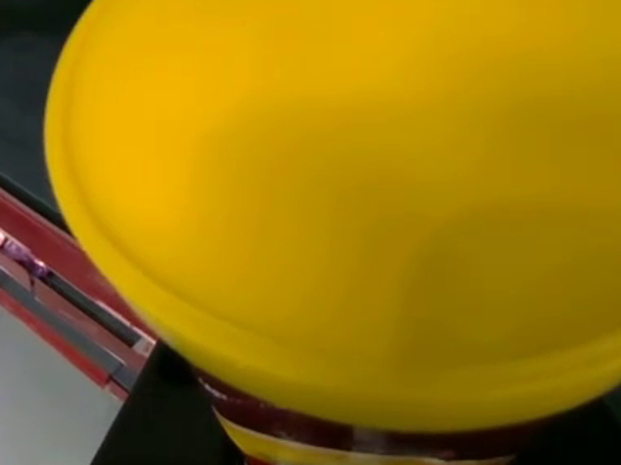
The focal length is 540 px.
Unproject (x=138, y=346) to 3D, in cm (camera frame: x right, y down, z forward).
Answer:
(-25.2, 16.7, 77.7)

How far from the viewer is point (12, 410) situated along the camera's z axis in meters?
1.266

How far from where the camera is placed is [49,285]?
85.0 centimetres

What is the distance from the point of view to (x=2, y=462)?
1.208m

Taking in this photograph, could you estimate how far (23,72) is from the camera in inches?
19.24

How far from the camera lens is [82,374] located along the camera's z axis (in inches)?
50.26

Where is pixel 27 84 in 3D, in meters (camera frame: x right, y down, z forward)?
(-0.255, -0.134, 0.479)

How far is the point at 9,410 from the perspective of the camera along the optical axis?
126.8cm

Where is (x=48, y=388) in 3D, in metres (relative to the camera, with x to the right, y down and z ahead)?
(-0.637, 0.381, 1.280)

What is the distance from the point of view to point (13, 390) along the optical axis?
1.291 m

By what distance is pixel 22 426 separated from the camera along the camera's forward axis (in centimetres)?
124.5

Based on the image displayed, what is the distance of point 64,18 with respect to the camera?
21.04 inches
